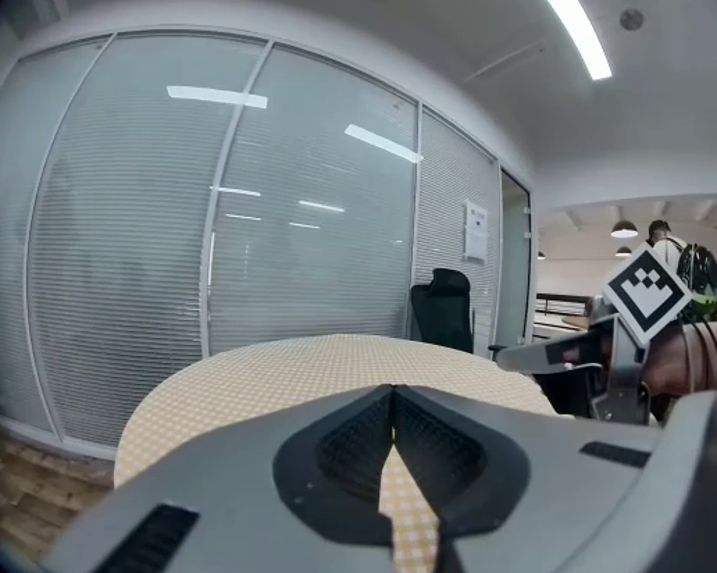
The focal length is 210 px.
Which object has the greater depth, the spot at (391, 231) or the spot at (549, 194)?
The spot at (549, 194).

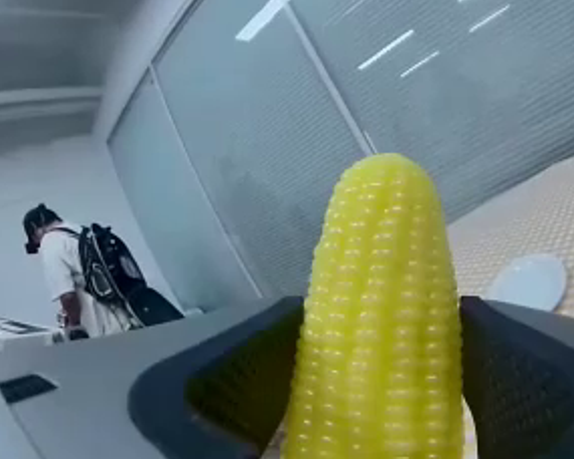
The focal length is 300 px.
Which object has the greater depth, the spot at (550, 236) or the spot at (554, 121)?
The spot at (554, 121).

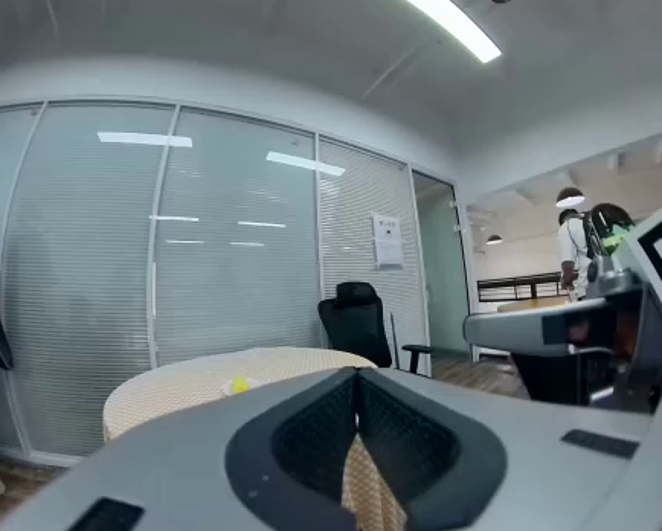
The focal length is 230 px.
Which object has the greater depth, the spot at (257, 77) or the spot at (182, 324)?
The spot at (257, 77).

